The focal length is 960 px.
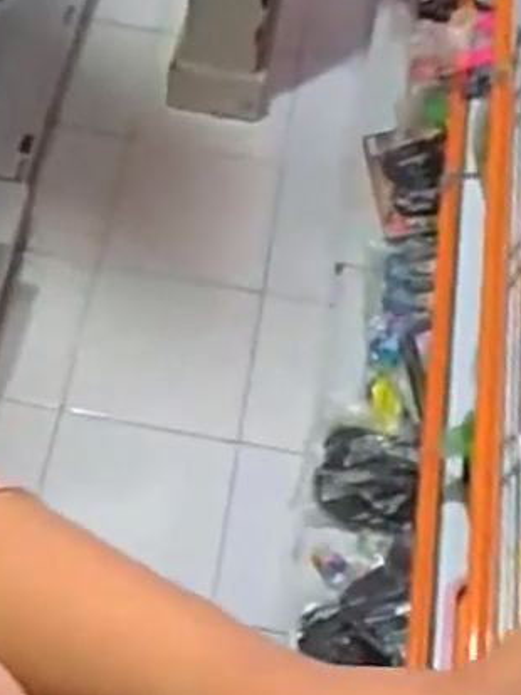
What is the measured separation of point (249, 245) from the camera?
1778 mm

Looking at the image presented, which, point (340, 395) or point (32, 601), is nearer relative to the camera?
point (32, 601)

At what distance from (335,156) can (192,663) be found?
1555mm

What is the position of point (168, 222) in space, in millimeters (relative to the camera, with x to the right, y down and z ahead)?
(-175, -236, 1832)

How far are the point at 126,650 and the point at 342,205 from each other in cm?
145.9

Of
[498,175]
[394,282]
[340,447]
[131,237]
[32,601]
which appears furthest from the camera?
[131,237]

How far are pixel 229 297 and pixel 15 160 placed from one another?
17.39 inches

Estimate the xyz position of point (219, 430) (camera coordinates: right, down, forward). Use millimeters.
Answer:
(-69, 138, 1583)

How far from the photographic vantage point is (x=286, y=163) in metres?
1.825

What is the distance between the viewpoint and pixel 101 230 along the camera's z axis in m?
1.837

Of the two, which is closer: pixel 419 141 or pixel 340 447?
pixel 340 447

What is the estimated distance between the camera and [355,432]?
57.71 inches

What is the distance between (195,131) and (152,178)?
13.1 centimetres

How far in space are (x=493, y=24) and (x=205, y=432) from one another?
0.787m

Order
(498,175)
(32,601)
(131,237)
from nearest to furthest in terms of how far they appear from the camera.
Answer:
(32,601) < (498,175) < (131,237)

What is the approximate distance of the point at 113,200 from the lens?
1.867 meters

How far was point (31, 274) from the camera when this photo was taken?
1.674 m

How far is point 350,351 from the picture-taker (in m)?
1.575

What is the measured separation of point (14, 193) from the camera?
1630mm

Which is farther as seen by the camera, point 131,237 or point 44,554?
point 131,237

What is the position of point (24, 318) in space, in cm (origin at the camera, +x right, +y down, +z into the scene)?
(-41.2, -5.1, 165.8)

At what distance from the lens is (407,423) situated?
1.470 m

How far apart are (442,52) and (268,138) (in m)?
0.383
